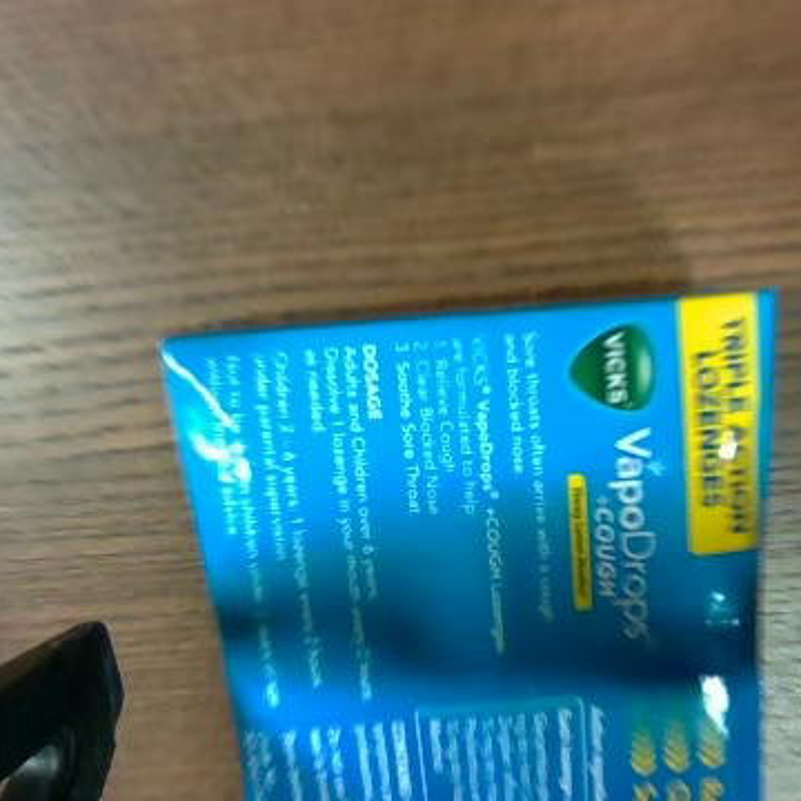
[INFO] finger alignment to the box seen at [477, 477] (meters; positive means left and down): [0.001, -0.022]
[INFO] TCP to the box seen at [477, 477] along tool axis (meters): 0.011
